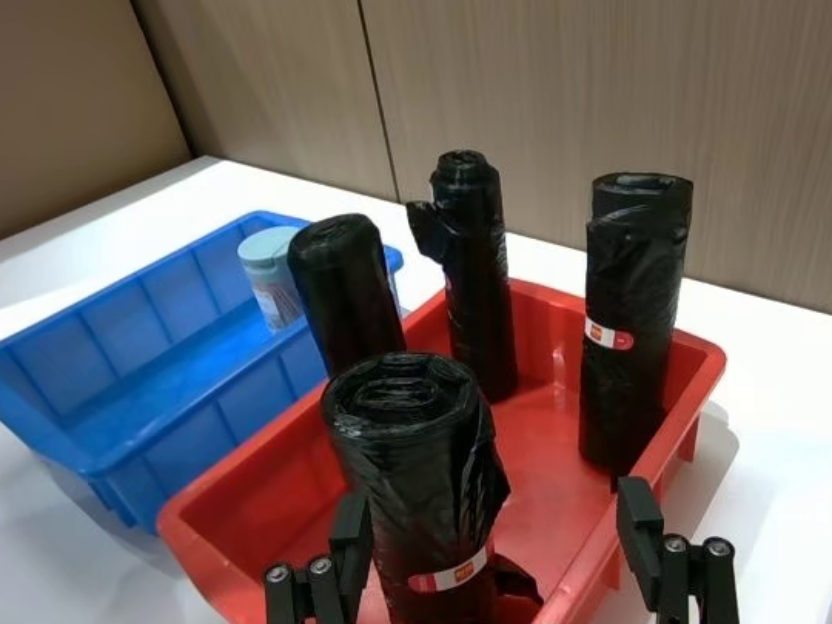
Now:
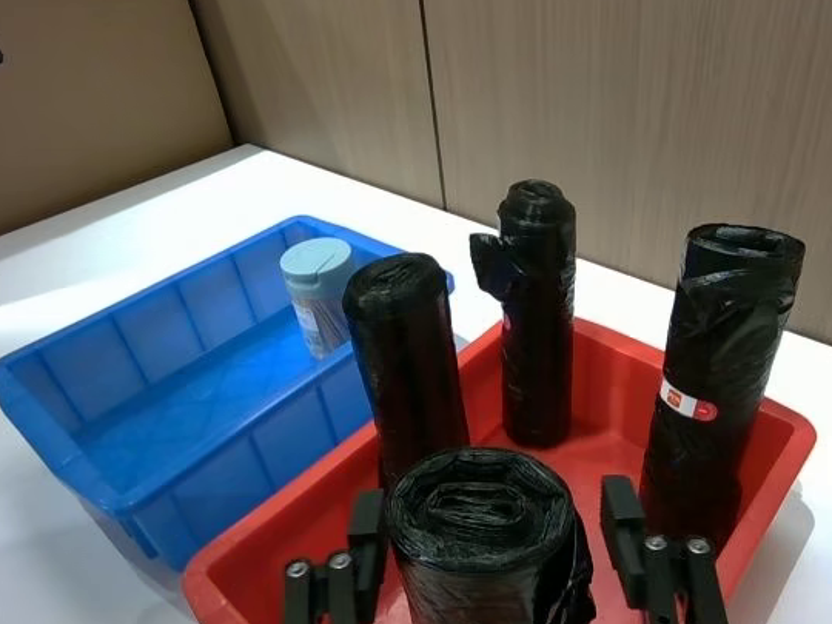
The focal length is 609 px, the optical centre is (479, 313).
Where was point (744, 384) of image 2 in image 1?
[654, 313]
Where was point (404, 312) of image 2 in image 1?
[342, 261]
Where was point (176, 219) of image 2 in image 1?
[138, 229]
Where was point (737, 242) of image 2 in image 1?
[635, 185]
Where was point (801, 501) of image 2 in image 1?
[728, 428]
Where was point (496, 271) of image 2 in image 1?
[433, 236]
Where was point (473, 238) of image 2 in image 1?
[409, 206]
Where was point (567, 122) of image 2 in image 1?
[503, 108]
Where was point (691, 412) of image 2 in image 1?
[610, 343]
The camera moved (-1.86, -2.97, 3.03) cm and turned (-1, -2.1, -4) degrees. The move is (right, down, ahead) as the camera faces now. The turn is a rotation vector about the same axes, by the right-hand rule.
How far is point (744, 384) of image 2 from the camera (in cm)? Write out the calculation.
In image 1: (654, 313)
Lens distortion: small
Without the rotation = (654, 313) rotated by (1, 2.1, 4) degrees = (678, 315)
Shift in y = 315 - 384 = -69 px
Pixels from centre = 315 - 313 = 2 px
Depth = (focal length * move down - pixels from centre * move ahead) / shift = (609 * (-2.97) - 2 * 3.03) / (-69) = (-1808.73 - 6.06) / (-69) = -1814.79 / (-69) = 26.3 cm
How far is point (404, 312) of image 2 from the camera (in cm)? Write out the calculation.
In image 1: (342, 261)
Lens distortion: small
Without the rotation = (342, 261) rotated by (1, 2.1, 4) degrees = (369, 242)
Shift in y = 242 - 312 = -70 px
Pixels from centre = 242 - 313 = -71 px
Depth = (focal length * move down - pixels from centre * move ahead) / shift = (609 * (-2.97) - (-71) * 3.03) / (-70) = (-1808.73 - (-215.13)) / (-70) = -1593.6 / (-70) = 22.8 cm
